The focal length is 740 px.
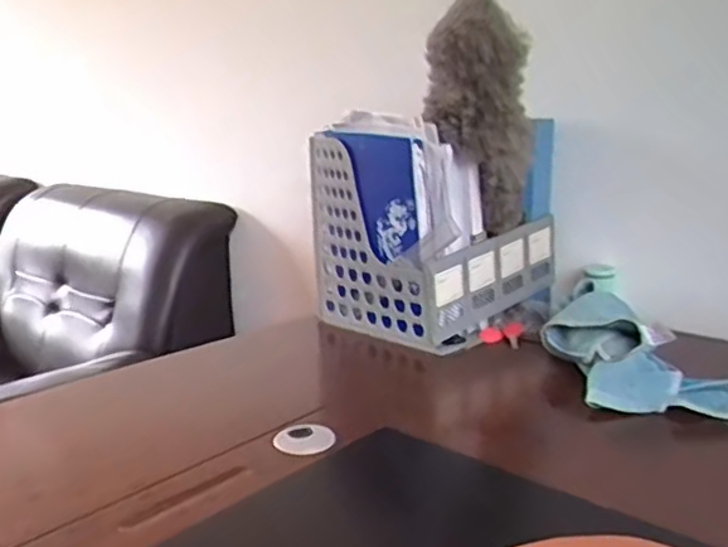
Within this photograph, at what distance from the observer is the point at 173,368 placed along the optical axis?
1237 millimetres

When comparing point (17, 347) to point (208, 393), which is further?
point (17, 347)

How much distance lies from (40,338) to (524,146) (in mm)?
1710

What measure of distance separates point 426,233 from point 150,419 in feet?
1.845

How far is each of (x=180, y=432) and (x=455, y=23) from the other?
2.565ft

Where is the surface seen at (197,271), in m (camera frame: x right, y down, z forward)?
(-0.456, -0.005, 2.020)

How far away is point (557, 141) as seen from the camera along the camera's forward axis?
129.9 centimetres

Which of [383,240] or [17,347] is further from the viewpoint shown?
[17,347]

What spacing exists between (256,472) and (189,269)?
131.3cm

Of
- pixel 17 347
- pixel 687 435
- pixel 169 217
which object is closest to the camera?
pixel 687 435

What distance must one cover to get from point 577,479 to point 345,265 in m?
0.482

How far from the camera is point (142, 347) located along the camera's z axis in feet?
6.225

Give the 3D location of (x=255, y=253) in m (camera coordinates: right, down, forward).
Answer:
(-0.285, -0.051, 1.937)

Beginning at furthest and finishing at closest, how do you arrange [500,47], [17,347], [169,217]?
[17,347], [169,217], [500,47]

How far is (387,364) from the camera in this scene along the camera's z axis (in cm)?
119.5

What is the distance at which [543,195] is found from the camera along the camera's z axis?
1245mm

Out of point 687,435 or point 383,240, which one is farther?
point 383,240

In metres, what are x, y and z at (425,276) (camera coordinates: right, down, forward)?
(0.089, 0.005, 1.079)

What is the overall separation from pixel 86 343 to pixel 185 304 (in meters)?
0.298

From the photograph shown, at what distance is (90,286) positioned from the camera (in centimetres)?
206.5

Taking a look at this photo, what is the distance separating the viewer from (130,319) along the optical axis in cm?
192.3

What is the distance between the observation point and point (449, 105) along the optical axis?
105.4cm

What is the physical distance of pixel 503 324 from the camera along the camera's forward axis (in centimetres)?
122.3
